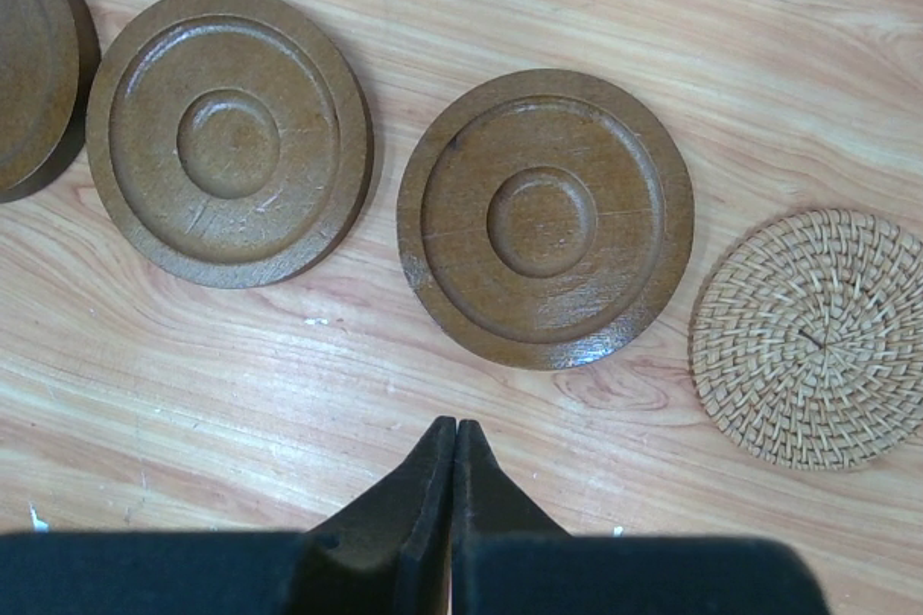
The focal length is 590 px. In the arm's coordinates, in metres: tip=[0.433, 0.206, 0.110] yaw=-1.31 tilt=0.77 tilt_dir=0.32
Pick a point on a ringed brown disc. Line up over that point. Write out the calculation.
Ringed brown disc: pixel (545, 216)
Spot straight below the gripper: (478, 382)
Gap right in the picture ≈ 0.025 m
Gap up in the picture ≈ 0.065 m
Picture right, in the arm's axes = (cos(yaw), sin(yaw)) = (cos(-1.31), sin(-1.31)) = (0.258, -0.966)
Picture up, in the arm's axes = (-sin(yaw), cos(yaw)) = (0.966, 0.258)
Move = gap right * picture right + gap up * picture up = 0.025 * (0.258, -0.966) + 0.065 * (0.966, 0.258) = (0.069, -0.007) m
New position = tip + move = (0.433, 0.206) + (0.069, -0.007) = (0.502, 0.199) m
Distance to move = sqrt(0.069^2 + (-0.007)^2) = 0.069 m
Lined up before moving (within 0.02 m)? 0.069 >= 0.02, so no
